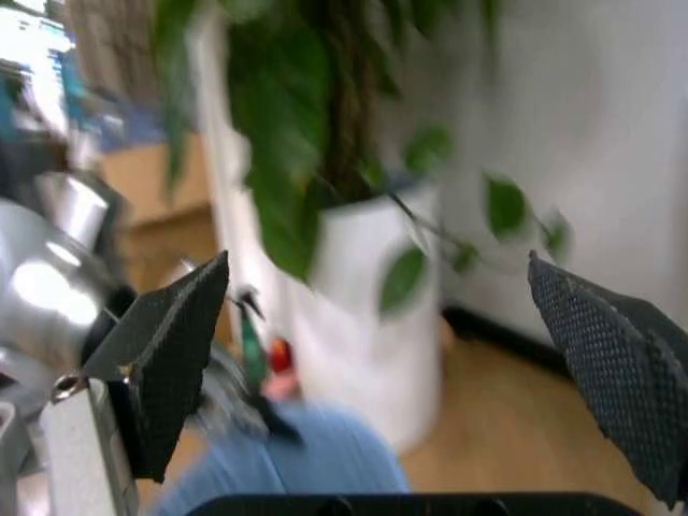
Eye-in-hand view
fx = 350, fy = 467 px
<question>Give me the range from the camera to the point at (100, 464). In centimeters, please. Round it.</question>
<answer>6 centimeters</answer>
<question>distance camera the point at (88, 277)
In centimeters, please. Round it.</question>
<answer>30 centimeters</answer>
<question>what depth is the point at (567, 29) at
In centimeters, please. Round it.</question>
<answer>66 centimeters</answer>
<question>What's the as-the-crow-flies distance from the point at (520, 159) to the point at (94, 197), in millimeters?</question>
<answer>811 millimeters</answer>
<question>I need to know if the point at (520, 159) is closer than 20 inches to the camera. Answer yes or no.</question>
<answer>no</answer>
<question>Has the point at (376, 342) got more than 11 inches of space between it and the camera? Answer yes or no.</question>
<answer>yes</answer>
